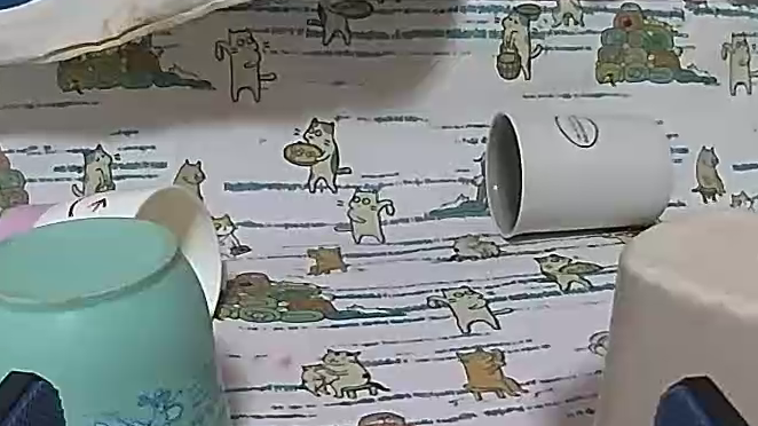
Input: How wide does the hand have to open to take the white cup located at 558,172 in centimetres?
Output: 7.4 centimeters
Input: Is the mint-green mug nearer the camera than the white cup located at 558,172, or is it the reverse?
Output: the mint-green mug
